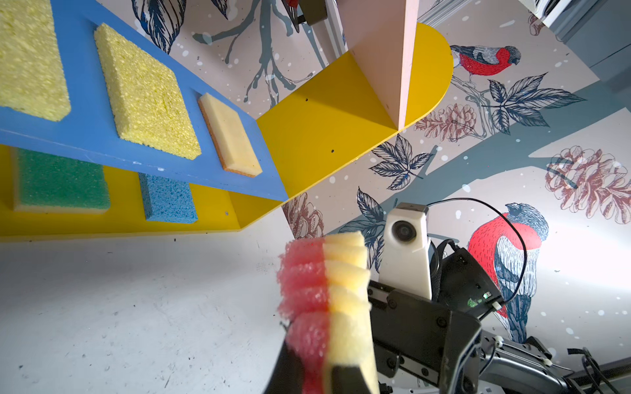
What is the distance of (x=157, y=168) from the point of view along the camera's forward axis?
0.691ft

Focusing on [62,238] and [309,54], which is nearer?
[62,238]

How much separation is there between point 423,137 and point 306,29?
0.461 metres

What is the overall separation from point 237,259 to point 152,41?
1.502 ft

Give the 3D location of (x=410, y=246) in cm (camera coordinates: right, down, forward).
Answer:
(9.0, 4.7, 20.7)

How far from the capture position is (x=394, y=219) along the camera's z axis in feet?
0.689

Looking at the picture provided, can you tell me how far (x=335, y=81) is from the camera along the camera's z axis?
18.43 inches

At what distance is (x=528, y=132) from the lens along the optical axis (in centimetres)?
61.8

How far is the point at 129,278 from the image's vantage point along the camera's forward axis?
27.5cm

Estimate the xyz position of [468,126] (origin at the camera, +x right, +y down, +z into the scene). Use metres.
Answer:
(0.467, -0.187, 0.670)

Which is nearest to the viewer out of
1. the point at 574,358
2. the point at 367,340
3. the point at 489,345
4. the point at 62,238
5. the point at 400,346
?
the point at 367,340

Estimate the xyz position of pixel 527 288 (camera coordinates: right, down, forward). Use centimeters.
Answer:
(57.1, 24.0, 59.3)

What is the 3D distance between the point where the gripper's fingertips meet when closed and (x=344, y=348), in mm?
33

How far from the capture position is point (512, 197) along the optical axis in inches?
24.34

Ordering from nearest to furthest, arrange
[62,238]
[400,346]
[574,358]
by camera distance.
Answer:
1. [400,346]
2. [62,238]
3. [574,358]

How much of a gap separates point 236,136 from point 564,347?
2.959 feet

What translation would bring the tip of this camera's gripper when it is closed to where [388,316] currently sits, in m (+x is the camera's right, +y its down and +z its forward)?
(0.069, 0.058, 0.112)

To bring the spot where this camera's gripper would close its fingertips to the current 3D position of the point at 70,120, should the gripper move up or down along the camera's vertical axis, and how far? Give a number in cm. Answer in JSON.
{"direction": "up", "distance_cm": 9.9}

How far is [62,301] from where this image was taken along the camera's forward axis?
0.217 metres

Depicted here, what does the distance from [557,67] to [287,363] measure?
3.102ft

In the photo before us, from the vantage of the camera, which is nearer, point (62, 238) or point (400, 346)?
point (400, 346)

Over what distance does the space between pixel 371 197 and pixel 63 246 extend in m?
0.694

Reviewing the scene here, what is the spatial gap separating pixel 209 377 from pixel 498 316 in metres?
0.722

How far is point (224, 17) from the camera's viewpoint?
48.6cm

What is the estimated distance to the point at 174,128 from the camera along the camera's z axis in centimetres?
23.2

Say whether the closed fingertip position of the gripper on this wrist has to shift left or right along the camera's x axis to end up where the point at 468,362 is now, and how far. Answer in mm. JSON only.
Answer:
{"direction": "right", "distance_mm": 114}

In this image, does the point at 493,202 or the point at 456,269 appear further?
the point at 493,202
